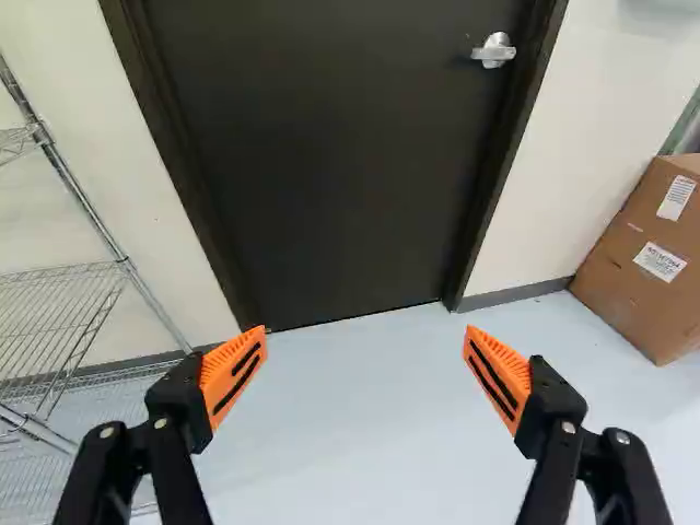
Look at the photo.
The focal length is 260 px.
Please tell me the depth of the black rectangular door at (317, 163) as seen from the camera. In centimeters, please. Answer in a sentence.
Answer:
The depth of the black rectangular door at (317, 163) is 78.1 cm.
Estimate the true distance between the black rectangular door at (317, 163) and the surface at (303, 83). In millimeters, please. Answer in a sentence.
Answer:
The distance separating the black rectangular door at (317, 163) and the surface at (303, 83) is roughly 197 mm.
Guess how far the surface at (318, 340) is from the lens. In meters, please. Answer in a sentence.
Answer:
The z-distance from the camera to the surface at (318, 340) is 1.136 m.
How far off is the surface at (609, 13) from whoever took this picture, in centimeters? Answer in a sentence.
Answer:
From the lens, the surface at (609, 13) is about 64.6 cm away.
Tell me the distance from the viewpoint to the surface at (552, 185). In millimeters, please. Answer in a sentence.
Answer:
The surface at (552, 185) appears at a camera distance of 965 mm.
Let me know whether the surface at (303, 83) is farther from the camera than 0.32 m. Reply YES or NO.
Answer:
YES.
